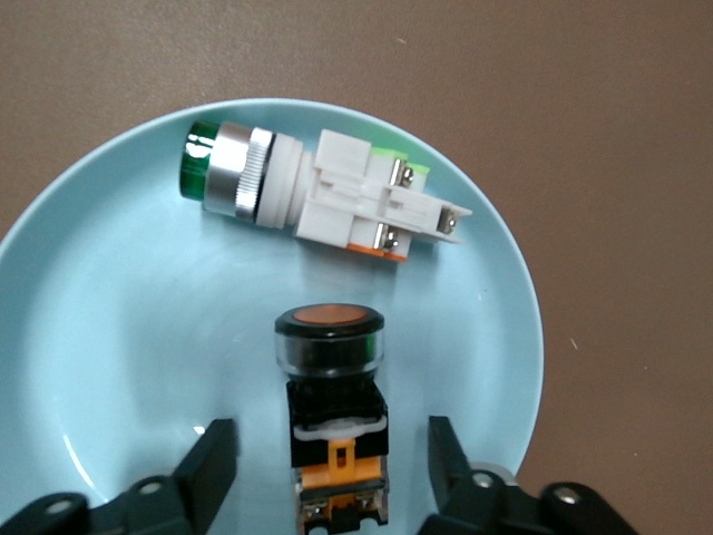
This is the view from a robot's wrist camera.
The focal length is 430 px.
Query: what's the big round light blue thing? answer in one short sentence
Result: it's a plate.
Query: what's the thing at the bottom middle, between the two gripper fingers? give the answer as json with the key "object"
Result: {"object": "push button switch"}
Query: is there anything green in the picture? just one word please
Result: yes
Query: Need depth of the spot at pixel (191, 502) from the camera. Answer in cm. Reply in plain English.
Result: The spot at pixel (191, 502) is at a depth of 11.6 cm.
